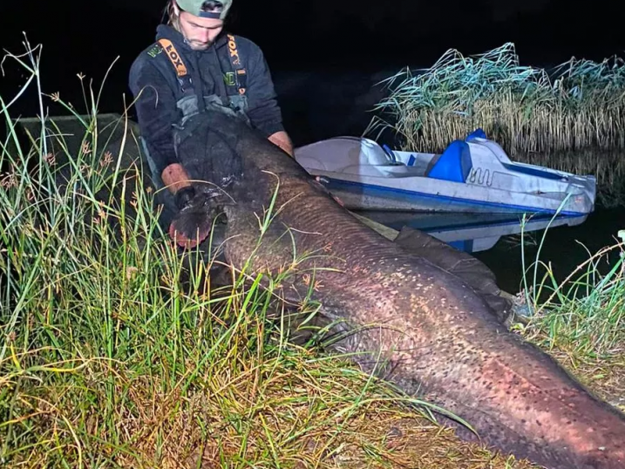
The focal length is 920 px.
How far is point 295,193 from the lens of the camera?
11.9 ft

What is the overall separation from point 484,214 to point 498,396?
6.45m

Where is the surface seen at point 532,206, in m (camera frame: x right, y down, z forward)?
(2.14, -0.28, 8.85)

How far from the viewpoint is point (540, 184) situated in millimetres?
8705

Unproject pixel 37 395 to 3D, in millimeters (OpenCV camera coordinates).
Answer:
(-748, 439, 2524)

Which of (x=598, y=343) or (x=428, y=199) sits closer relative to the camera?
(x=598, y=343)

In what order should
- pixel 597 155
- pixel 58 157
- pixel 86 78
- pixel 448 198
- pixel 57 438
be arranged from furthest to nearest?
pixel 86 78
pixel 597 155
pixel 448 198
pixel 58 157
pixel 57 438

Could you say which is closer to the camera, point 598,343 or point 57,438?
point 57,438

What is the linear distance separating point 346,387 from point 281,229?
2.66 feet

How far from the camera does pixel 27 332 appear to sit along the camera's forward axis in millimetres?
2561

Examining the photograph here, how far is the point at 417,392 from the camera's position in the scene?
2.94m

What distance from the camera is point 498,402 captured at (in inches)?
108

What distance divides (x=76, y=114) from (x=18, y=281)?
593 mm

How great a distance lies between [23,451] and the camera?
2.42 meters

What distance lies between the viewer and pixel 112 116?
26.6 ft

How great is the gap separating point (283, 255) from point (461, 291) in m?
0.72

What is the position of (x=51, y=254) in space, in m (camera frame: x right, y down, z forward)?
(-0.80, 0.06, 2.86)

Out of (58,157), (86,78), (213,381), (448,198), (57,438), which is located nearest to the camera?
(57,438)

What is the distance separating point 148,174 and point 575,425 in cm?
292

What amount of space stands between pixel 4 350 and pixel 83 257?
0.64 metres

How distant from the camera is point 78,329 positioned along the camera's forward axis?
271cm

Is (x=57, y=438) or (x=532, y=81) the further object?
(x=532, y=81)

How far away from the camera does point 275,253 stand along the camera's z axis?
11.4ft
